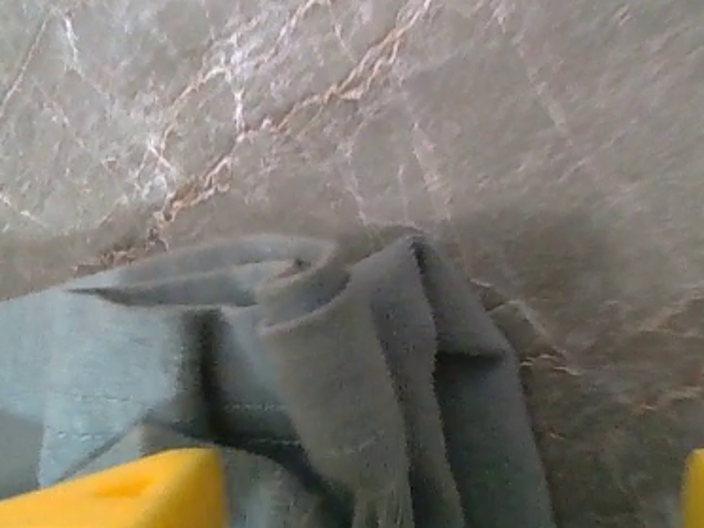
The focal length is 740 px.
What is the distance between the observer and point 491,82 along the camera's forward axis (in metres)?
0.114

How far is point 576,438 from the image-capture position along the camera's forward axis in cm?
11.2

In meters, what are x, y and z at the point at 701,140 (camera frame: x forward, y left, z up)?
(0.095, -0.048, 0.017)

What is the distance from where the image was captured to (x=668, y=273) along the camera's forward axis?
100 mm

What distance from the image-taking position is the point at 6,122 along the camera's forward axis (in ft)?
0.677

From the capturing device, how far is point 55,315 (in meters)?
0.173

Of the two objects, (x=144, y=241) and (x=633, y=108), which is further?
(x=144, y=241)

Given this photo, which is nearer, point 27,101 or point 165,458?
point 165,458

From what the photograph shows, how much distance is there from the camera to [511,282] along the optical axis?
0.380ft

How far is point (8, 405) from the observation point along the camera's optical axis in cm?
18.8

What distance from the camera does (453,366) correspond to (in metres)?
0.121

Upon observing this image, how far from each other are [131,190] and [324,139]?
0.059 m

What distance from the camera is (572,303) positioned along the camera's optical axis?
110mm

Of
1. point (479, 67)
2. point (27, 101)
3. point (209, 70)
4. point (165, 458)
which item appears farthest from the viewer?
point (27, 101)

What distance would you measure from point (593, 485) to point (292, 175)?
0.077m

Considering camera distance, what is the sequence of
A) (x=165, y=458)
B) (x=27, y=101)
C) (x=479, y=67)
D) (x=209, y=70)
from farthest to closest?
1. (x=27, y=101)
2. (x=209, y=70)
3. (x=479, y=67)
4. (x=165, y=458)

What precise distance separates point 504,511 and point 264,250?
0.065 m

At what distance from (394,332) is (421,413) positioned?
0.013 metres

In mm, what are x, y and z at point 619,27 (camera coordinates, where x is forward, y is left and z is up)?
(100, -38, 34)

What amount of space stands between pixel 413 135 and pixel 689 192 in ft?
0.155

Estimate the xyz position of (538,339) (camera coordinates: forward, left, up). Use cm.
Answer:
(11.4, -2.9, -1.2)

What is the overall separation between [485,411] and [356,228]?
40 mm
